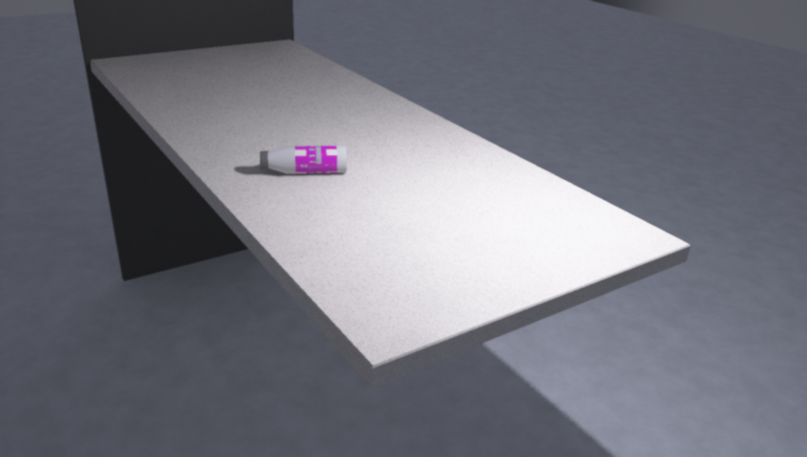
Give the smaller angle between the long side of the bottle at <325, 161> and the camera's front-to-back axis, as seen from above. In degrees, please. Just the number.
80

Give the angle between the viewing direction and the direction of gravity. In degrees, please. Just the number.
62

